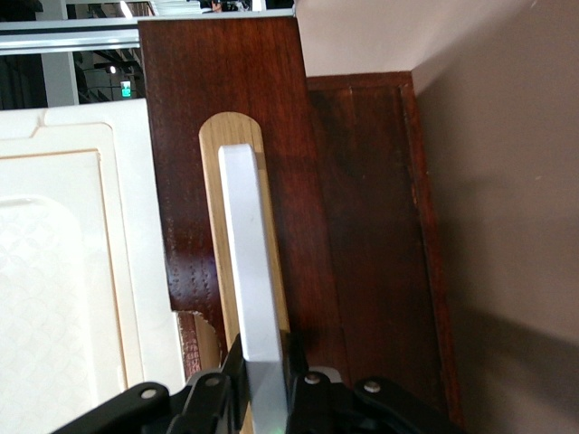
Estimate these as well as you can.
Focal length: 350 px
depth to the point at (296, 286):
0.17 metres
depth separation the point at (564, 74) to the point at (108, 339):
0.10 metres
distant one of the point at (355, 246), the point at (374, 43):
the point at (374, 43)
the point at (170, 183) range from camera:
0.17 metres
